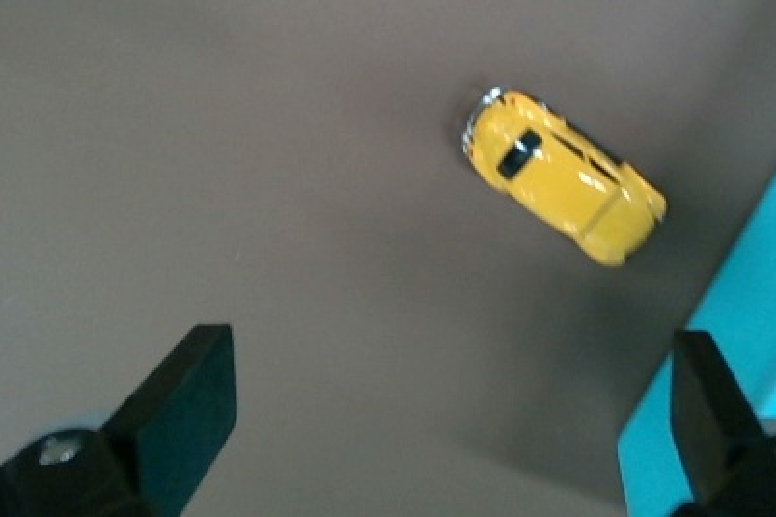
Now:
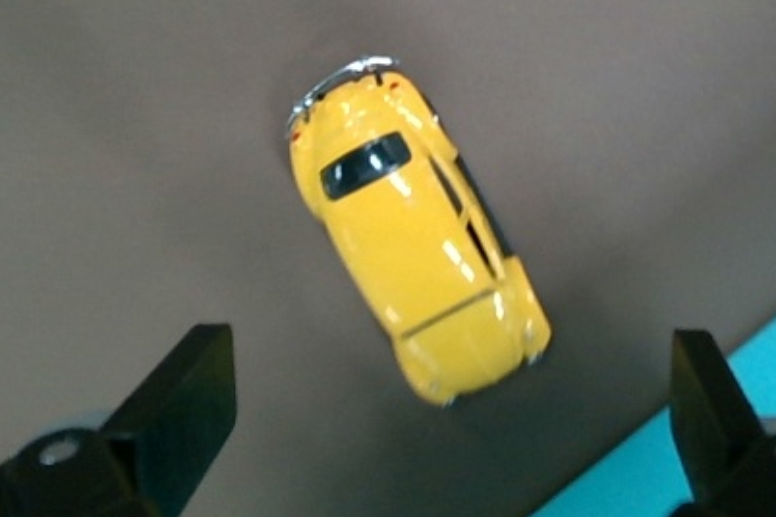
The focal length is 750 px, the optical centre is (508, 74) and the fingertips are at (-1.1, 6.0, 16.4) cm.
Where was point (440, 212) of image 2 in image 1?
[570, 160]
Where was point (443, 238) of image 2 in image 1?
[578, 172]
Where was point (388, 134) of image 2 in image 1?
[524, 131]
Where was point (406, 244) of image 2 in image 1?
[560, 184]
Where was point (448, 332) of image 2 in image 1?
[606, 223]
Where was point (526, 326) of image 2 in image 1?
[648, 201]
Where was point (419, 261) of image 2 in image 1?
[571, 190]
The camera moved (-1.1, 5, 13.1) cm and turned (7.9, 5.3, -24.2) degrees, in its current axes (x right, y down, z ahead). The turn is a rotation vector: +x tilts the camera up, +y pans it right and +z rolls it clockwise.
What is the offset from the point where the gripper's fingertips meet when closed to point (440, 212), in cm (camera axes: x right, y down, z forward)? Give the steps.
Same point in image 1: (570, 160)
Lens distortion: small
With the camera's turn undone = (570, 160) rotated by (-7.9, -5.3, 24.2) degrees = (439, 268)
Parallax in y = 268 - 212 = 56 px
Pixels from centre = 268 - 74 = 194 px
Depth = (focal length * move down - pixels from centre * move ahead) / parallax = (750 * 5 - 194 * 13.1) / 56 = (3750 - 2541.4) / 56 = 1208.6 / 56 = 21.6 cm
Right of the camera = (x - centre x) * depth / focal length = (440 - 508) * 21.6 / 750 = -2.0 cm
Down from the camera = (y - centre y) * depth / focal length = (212 - 74) * 21.6 / 750 = 4.0 cm
Offset = (right, down, depth) - fingertips = (-2.0, 4.0, 21.6) - (-1.1, 6.0, 16.4) = (-0.9, -2.0, 5.2) cm
Between the fingers? no
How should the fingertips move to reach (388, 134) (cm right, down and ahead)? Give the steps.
Same point in image 1: (524, 131)
Lens distortion: small
With the camera's turn undone = (524, 131) rotated by (-7.9, -5.3, 24.2) degrees = (409, 221)
Parallax in y = 221 - 134 = 87 px
Pixels from centre = 221 - 74 = 147 px
Depth = (focal length * move down - pixels from centre * move ahead) / parallax = (750 * 5 - 147 * 13.1) / 87 = (3750 - 1925.7) / 87 = 1824.3 / 87 = 21.0 cm
Right of the camera = (x - centre x) * depth / focal length = (388 - 508) * 21.0 / 750 = -3.4 cm
Down from the camera = (y - centre y) * depth / focal length = (134 - 74) * 21.0 / 750 = 1.7 cm
Offset = (right, down, depth) - fingertips = (-3.4, 1.7, 21.0) - (-1.1, 6.0, 16.4) = (-2.3, -4.3, 4.6) cm
Between the fingers? no
